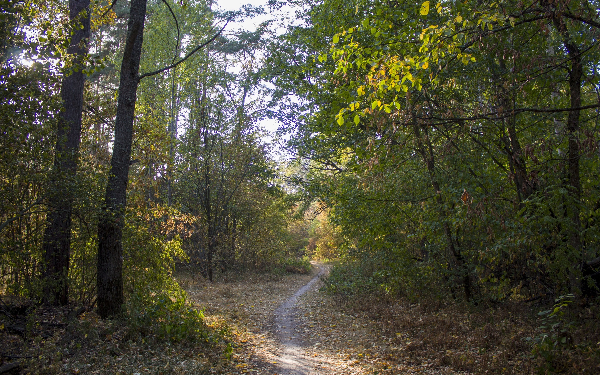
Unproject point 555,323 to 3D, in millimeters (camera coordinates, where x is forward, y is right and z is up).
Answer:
(4328, 3331, -1779)

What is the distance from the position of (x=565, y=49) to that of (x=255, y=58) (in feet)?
65.2

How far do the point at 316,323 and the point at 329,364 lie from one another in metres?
3.27

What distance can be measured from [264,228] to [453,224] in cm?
1507

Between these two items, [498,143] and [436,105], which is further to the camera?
[436,105]

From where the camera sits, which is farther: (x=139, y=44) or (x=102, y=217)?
(x=139, y=44)

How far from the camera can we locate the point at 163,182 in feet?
55.1

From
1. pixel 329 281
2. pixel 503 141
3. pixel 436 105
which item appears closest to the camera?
pixel 503 141

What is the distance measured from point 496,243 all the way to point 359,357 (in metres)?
3.13

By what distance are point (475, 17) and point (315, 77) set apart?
280 inches

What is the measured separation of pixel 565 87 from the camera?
6621 millimetres

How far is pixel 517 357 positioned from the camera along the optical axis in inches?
195

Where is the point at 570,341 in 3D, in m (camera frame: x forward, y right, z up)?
(4.57, 3.72, -2.12)

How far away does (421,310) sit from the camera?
833 cm

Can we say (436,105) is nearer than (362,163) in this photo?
No

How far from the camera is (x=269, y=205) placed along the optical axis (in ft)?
65.9

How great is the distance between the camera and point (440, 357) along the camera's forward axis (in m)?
5.37

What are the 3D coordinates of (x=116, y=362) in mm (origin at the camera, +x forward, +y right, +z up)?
(4457, -2463, -2349)

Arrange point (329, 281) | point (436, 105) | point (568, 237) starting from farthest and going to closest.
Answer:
point (329, 281) → point (436, 105) → point (568, 237)

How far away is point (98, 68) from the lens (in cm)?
514

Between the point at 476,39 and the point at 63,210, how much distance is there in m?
6.35

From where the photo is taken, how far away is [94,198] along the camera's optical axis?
19.2 feet

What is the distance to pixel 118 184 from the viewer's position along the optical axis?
6.31 m
